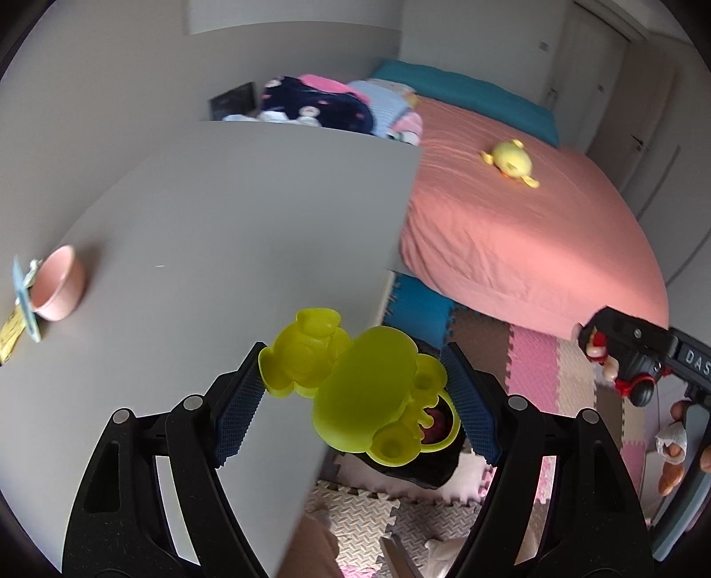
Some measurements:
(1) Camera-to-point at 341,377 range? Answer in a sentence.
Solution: From the viewpoint of this photo, the point at 341,377 is 3.7 in away.
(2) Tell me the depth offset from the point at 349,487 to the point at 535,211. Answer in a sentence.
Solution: The point at 535,211 is farther from the camera than the point at 349,487 by 5.8 in.
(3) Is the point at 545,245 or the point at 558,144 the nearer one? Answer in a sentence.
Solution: Of the point at 545,245 and the point at 558,144, the shallower in depth is the point at 545,245.
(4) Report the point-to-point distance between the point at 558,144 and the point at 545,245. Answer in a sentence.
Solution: The point at 558,144 and the point at 545,245 sit about 52.3 in from each other.
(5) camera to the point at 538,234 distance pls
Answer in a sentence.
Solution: From where the picture was taken, the point at 538,234 is about 30.1 in away.
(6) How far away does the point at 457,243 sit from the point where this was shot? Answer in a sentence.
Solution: From the lens, the point at 457,243 is about 33.4 in away.
